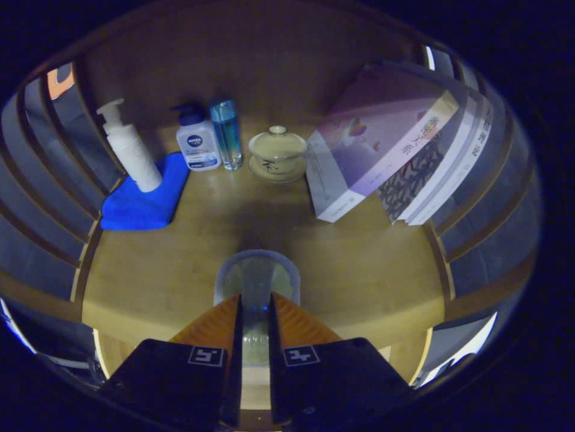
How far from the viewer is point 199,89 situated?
189 mm

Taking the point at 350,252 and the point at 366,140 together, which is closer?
the point at 366,140

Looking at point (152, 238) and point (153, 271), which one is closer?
point (153, 271)

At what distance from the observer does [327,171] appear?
23.9 centimetres

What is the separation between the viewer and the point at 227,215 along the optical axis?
24.5 cm

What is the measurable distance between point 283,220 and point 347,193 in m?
0.090

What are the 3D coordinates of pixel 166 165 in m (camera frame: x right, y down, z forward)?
(-0.202, -0.102, 0.270)

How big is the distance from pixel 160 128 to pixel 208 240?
226 mm

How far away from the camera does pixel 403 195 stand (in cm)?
22.7

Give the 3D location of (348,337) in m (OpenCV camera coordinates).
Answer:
(0.074, 0.147, 0.160)

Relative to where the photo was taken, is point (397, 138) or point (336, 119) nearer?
point (397, 138)

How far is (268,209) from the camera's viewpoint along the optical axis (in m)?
0.256

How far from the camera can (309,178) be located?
276 mm

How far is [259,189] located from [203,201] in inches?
3.29

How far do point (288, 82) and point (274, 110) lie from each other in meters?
0.058

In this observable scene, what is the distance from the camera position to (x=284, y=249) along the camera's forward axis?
222 mm

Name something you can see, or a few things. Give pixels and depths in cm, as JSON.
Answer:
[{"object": "white-and-blue pump bottle", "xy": [197, 141], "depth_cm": 23.5}, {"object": "saucer", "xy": [278, 177], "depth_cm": 27.6}, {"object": "slim blue bottle", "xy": [226, 133], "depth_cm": 23.3}, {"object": "white pump bottle", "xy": [131, 150], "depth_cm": 18.0}, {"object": "blue cloth", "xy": [145, 195], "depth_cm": 23.2}, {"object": "wooden countertop", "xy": [370, 276], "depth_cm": 20.6}]

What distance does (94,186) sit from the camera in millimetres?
181
